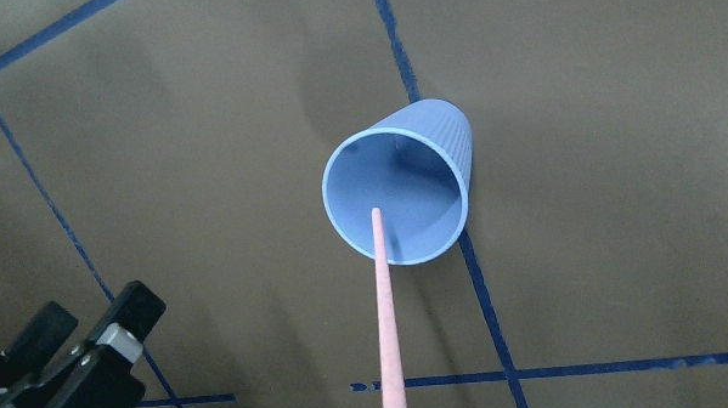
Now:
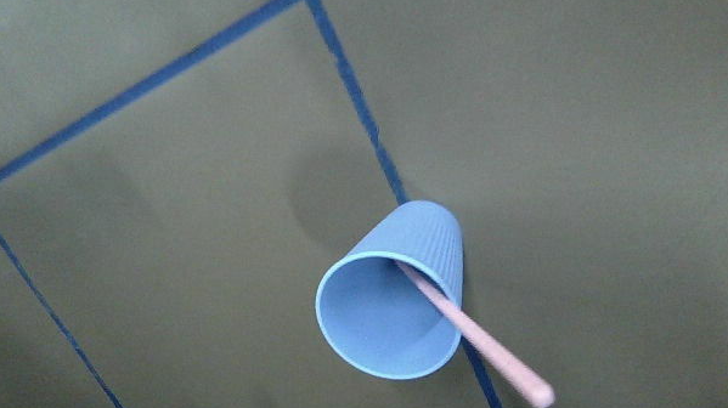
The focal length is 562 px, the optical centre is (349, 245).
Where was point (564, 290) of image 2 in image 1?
[570, 198]
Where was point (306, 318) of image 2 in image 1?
[310, 220]
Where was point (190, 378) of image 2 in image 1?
[189, 279]
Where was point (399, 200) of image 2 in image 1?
[411, 98]
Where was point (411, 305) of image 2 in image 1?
[418, 198]
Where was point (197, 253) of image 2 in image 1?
[204, 147]
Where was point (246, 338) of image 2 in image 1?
[248, 238]
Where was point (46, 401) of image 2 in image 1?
[45, 299]
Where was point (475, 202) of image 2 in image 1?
[490, 100]
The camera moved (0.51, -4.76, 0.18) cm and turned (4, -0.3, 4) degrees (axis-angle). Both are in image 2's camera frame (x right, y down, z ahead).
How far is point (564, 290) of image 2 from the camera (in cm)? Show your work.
In image 1: (570, 198)
Lens distortion: small
Without the rotation = (570, 198) rotated by (-4, 0.3, -4) degrees = (570, 222)
Parallax in y = 222 - 290 = -68 px
Pixels from centre = 222 - 245 = -23 px
Depth = (focal length * move down - pixels from centre * move ahead) / parallax = (562 * (-4.76) - (-23) * 0.18) / (-68) = (-2675.12 - (-4.14)) / (-68) = -2670.98 / (-68) = 39.3 cm
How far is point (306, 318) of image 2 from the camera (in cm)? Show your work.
In image 1: (310, 220)
Lens distortion: small
Without the rotation = (310, 220) rotated by (-4, 0.3, -4) degrees = (313, 262)
Parallax in y = 262 - 318 = -56 px
Pixels from centre = 262 - 245 = 17 px
Depth = (focal length * move down - pixels from centre * move ahead) / parallax = (562 * (-4.76) - 17 * 0.18) / (-56) = (-2675.12 - 3.06) / (-56) = -2678.18 / (-56) = 47.8 cm
